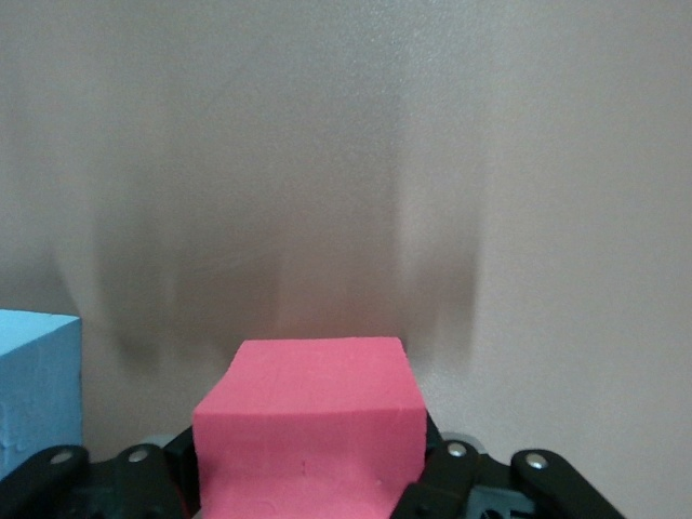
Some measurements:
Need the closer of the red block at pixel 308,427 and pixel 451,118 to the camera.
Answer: red block at pixel 308,427
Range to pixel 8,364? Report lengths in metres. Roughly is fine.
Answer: 0.13
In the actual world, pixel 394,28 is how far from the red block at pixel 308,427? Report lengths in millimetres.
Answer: 134
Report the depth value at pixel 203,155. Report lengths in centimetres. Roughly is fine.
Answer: 15
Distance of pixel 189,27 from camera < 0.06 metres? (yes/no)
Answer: no
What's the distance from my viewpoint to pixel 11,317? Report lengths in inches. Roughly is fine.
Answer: 6
